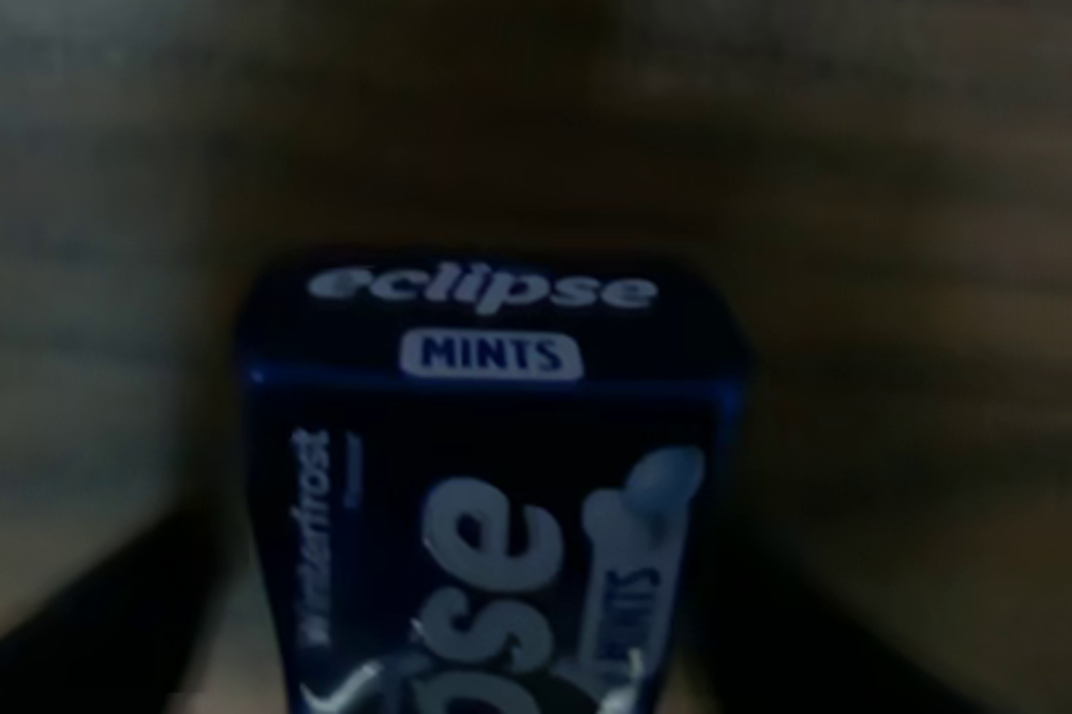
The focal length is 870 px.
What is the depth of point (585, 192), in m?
0.079
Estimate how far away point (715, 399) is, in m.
0.064
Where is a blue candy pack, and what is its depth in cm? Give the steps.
Position in the image: (494, 396)
Opposite edges: (248, 483), (715, 483)
Size in the image = 715 - 248 = 467 px
Physical size ≈ 3.6 cm
Distance from the camera = focal length · physical size / size in the image = 870 · 3.6 / 467 = 6.7 cm
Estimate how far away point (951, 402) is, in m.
0.088
